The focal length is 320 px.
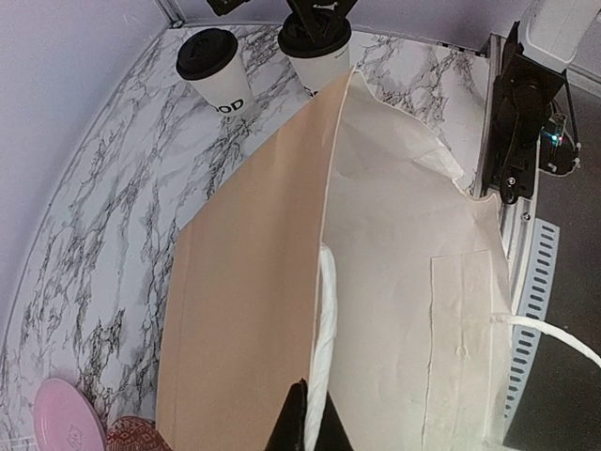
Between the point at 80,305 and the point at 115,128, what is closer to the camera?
the point at 80,305

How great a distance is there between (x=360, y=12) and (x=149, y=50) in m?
0.472

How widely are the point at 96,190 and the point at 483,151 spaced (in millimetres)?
614

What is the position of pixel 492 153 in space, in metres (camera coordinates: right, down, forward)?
(0.236, -0.099, 0.348)

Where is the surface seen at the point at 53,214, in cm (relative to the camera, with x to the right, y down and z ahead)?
(-50.2, -3.4, 49.2)

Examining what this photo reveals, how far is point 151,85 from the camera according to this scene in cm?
53.5

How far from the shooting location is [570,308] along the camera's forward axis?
27.7cm

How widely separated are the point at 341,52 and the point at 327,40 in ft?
0.093

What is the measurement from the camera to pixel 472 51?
0.441 meters

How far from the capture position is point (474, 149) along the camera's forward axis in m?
0.358

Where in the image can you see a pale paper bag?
(404, 282)

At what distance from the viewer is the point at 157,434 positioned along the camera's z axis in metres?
0.316

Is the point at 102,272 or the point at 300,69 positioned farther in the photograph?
the point at 102,272

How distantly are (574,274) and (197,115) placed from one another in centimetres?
58.6

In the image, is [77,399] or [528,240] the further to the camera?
[77,399]

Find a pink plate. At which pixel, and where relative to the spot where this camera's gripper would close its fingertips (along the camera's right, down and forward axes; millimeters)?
[66,432], offset (-395, 276, 251)

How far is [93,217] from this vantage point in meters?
0.459

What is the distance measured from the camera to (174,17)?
24.83 inches

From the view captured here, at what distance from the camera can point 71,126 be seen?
1.715 feet
